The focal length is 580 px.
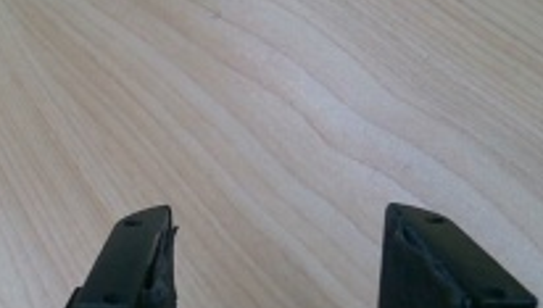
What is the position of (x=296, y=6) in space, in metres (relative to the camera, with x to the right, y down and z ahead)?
(0.008, -0.053, 0.214)

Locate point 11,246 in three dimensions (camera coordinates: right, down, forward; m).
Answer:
(-0.084, 0.030, 0.177)

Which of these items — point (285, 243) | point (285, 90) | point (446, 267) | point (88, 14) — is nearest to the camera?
point (446, 267)

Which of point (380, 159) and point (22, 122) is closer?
point (380, 159)

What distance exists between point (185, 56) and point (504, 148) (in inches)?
4.34

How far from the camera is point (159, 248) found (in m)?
0.088

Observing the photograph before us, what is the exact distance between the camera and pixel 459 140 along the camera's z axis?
18.1 centimetres

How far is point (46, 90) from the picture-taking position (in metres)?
0.207

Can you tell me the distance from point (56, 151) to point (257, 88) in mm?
72

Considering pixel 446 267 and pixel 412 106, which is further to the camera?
pixel 412 106

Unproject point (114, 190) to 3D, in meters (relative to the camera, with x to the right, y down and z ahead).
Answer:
(-0.051, 0.012, 0.183)

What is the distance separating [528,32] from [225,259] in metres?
0.124

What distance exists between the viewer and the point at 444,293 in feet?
0.247

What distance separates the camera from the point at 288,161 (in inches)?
7.21

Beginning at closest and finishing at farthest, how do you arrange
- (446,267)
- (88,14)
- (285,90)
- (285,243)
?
(446,267) < (285,243) < (285,90) < (88,14)

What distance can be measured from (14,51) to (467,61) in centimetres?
16.4

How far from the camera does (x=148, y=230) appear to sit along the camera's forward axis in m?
0.091

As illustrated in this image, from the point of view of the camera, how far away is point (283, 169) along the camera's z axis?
182 mm

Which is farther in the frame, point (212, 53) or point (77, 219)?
point (212, 53)

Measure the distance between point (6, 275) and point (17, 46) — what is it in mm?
94

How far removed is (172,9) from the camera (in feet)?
0.721

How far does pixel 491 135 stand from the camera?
7.12 inches

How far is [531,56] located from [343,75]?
5.9 cm
